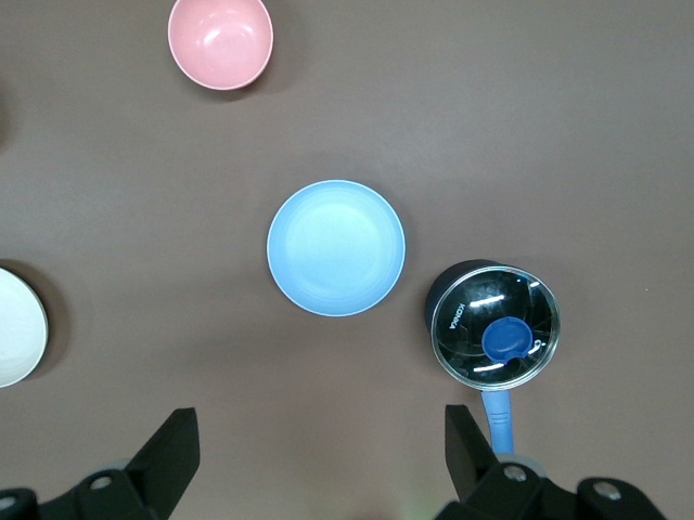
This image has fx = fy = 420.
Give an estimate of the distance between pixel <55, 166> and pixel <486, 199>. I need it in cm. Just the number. 65
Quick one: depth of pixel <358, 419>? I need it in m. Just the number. 0.68
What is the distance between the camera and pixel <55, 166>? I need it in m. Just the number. 0.63
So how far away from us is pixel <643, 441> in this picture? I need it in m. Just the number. 0.67
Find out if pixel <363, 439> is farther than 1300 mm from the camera no
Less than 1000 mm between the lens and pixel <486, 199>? yes
